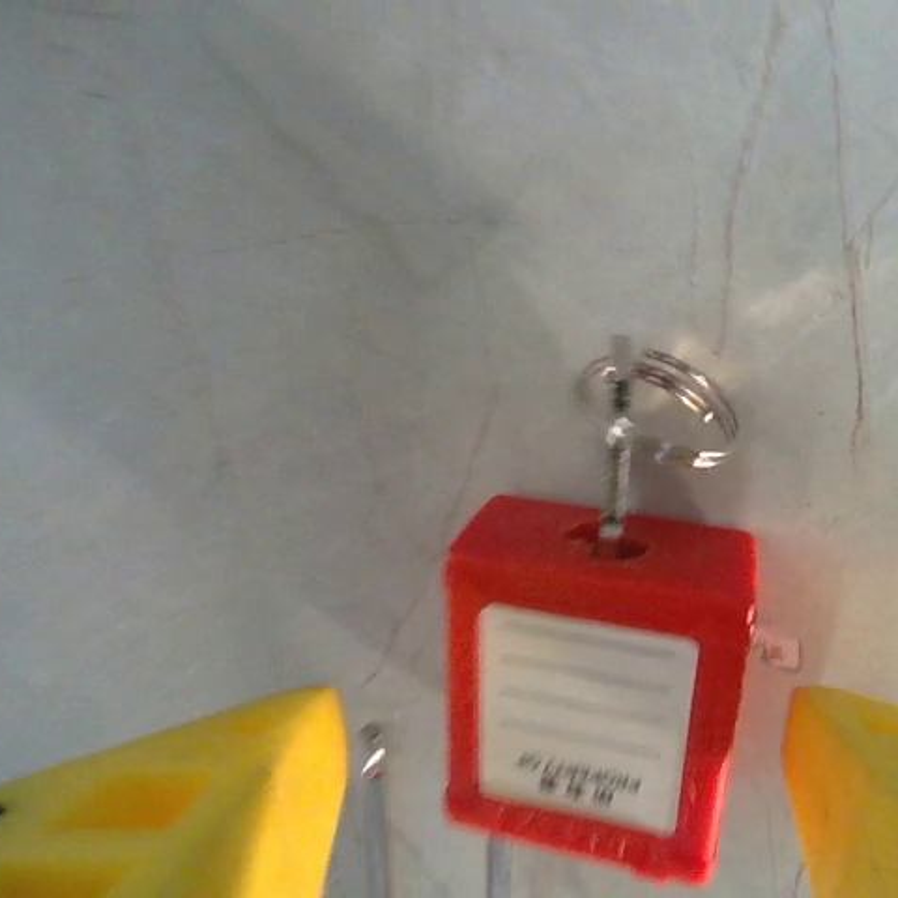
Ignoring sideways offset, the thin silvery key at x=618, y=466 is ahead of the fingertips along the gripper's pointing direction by 2.3 cm.
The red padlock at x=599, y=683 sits 0.8 cm from the gripper's fingertips.
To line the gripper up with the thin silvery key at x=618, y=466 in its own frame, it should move 0.7 cm right and 2.5 cm up.
